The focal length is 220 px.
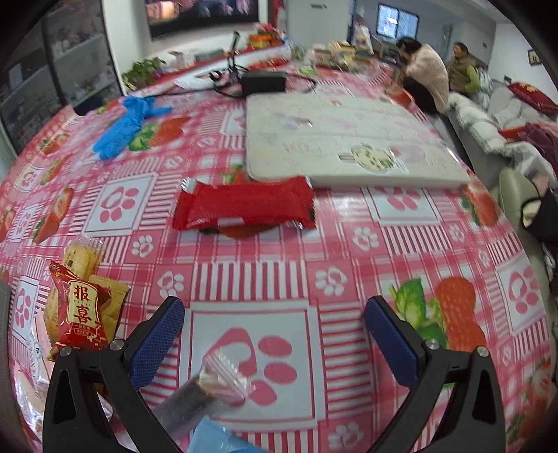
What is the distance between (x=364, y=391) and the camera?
8.3 cm

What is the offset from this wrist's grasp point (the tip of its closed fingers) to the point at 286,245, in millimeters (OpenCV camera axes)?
(8, -30, 1)

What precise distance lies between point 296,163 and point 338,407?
0.16 m

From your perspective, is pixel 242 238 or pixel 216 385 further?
pixel 242 238

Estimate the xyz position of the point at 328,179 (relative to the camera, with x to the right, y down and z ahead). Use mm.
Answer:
(41, -43, 153)

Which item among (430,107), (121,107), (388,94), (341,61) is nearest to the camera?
(388,94)

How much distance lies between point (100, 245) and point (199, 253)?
9.5 centimetres

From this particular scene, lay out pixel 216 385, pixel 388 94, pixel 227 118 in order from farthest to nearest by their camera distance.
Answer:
pixel 388 94 > pixel 227 118 > pixel 216 385

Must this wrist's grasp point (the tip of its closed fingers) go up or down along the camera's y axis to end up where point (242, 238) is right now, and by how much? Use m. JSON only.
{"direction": "up", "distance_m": 0.034}

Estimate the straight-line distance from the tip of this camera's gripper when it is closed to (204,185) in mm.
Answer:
84

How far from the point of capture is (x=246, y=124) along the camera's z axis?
0.644 ft

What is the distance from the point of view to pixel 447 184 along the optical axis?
0.521 feet

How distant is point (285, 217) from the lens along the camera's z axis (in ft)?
0.43

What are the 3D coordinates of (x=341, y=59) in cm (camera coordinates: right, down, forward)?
(37.5, -98.5, 83.1)

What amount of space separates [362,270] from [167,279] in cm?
12.0

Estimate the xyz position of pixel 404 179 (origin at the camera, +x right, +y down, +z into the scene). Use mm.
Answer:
(113, -50, 156)

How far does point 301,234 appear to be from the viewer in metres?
0.14

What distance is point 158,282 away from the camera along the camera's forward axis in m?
0.12

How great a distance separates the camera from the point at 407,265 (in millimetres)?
122

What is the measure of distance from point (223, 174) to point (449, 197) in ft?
0.71

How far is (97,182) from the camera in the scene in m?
0.17

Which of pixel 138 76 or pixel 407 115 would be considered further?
pixel 138 76

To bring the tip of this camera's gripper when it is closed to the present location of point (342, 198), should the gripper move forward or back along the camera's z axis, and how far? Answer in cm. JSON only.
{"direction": "forward", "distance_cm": 2.2}

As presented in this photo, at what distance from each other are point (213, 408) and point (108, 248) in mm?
136

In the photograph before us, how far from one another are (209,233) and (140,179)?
106 mm

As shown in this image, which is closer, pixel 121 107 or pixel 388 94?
pixel 388 94

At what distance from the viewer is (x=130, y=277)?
0.12 m
